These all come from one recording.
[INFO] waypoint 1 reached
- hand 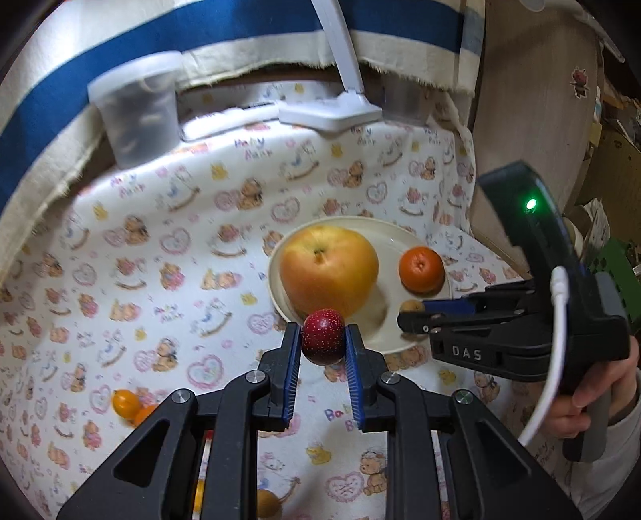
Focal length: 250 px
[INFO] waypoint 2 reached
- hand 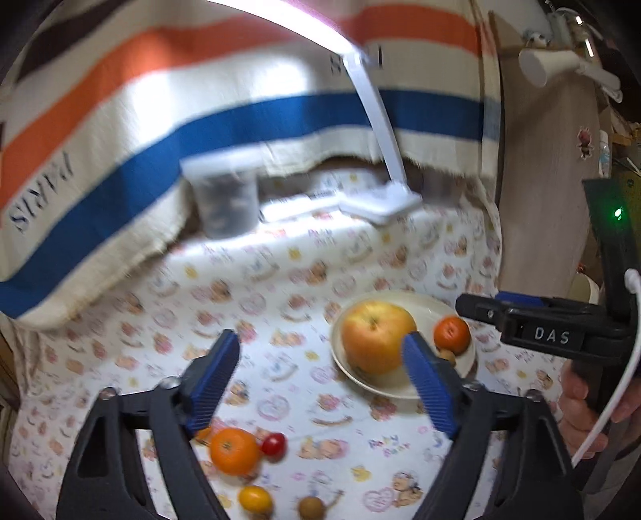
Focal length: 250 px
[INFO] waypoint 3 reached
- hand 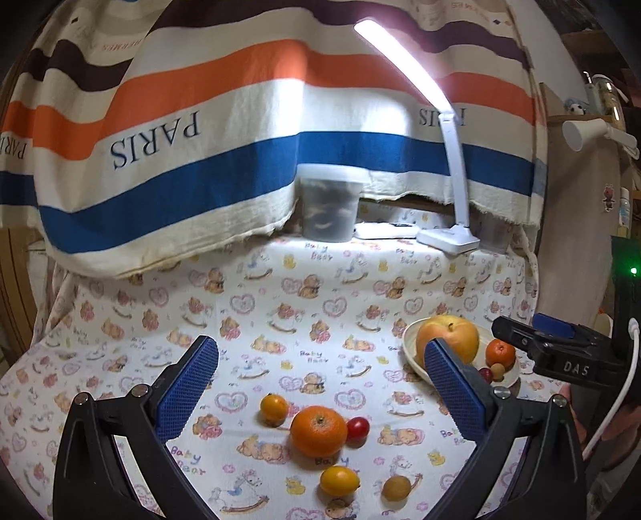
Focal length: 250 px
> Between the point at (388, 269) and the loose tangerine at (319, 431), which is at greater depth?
The point at (388, 269)
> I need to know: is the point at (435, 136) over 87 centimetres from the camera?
No
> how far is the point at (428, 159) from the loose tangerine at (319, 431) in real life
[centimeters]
46.9 centimetres
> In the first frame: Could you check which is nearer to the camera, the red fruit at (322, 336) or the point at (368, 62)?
The red fruit at (322, 336)
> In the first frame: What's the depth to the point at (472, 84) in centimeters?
18.8 centimetres
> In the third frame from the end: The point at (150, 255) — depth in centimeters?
22.9 centimetres
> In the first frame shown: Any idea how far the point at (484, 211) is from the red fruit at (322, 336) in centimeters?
40.2 centimetres
